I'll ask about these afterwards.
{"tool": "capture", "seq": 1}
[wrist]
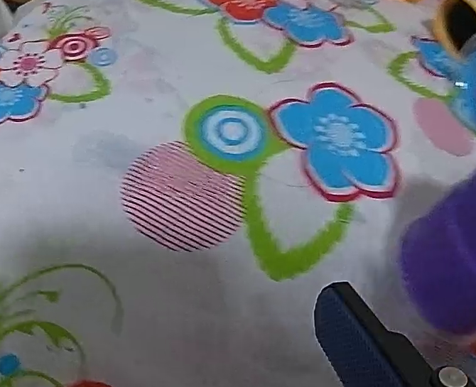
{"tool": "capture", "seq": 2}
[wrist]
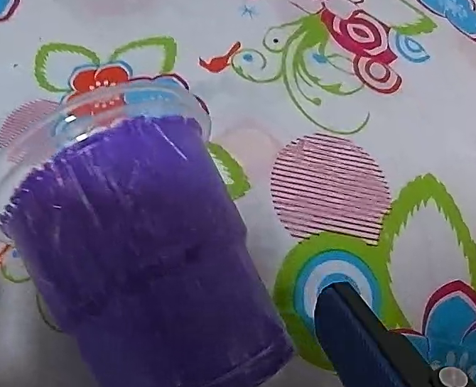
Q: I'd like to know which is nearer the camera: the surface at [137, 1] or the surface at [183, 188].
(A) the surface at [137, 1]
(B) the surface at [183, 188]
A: (B) the surface at [183, 188]
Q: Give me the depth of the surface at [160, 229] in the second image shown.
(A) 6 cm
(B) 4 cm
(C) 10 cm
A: (C) 10 cm
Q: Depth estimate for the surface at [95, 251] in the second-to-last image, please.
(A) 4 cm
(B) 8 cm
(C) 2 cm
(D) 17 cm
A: (D) 17 cm
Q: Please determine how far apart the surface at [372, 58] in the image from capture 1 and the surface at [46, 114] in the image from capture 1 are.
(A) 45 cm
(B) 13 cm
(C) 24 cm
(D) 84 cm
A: (C) 24 cm
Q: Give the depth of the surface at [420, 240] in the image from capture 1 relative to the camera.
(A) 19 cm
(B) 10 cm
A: (A) 19 cm
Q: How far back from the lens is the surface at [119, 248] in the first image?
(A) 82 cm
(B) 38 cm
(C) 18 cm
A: (C) 18 cm
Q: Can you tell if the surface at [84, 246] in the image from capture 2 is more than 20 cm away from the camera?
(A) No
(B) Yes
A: (A) No
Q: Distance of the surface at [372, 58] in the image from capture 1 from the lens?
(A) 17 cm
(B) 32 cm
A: (B) 32 cm
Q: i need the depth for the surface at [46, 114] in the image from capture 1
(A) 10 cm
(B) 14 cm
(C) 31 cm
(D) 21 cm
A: (D) 21 cm
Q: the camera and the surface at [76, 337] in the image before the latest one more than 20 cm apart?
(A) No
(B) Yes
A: (A) No
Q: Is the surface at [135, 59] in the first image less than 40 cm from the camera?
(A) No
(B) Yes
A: (B) Yes
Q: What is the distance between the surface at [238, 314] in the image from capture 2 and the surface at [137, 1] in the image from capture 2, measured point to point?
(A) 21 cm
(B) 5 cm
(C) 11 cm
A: (A) 21 cm
